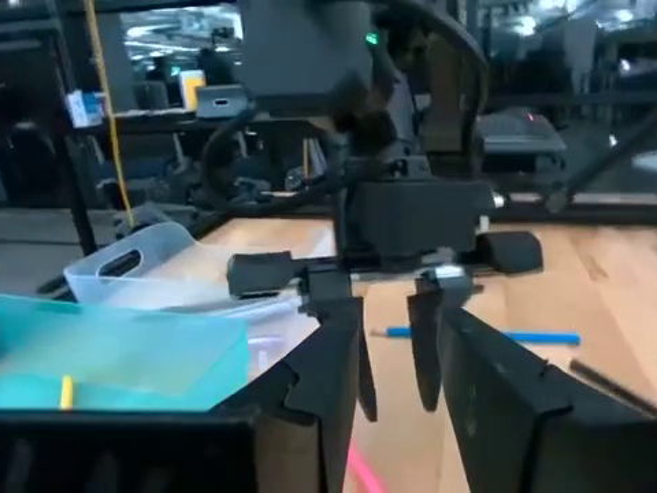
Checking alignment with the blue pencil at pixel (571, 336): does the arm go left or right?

Right.

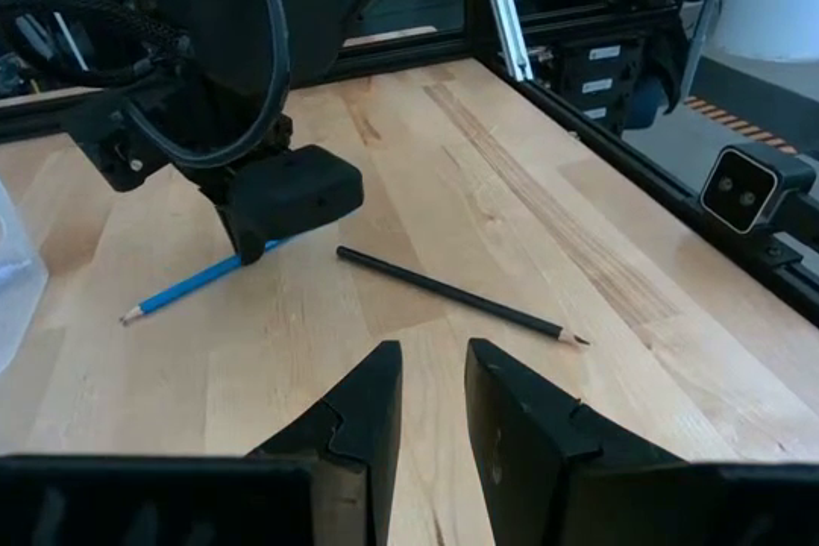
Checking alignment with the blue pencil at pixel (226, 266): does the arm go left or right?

Left.

